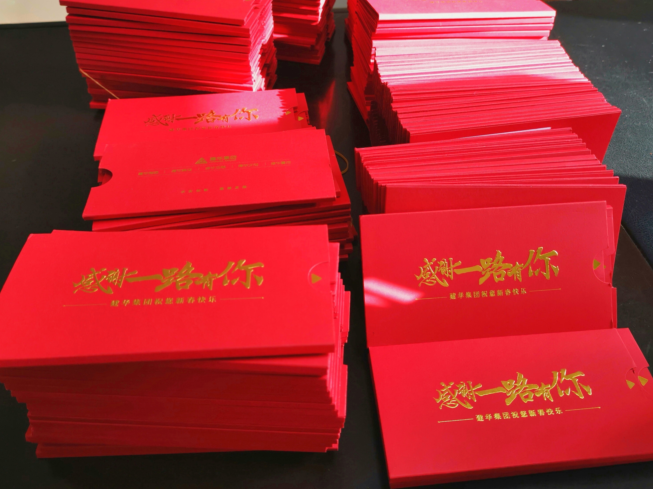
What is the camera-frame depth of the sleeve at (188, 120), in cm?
56.5
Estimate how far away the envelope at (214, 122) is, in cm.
56.5
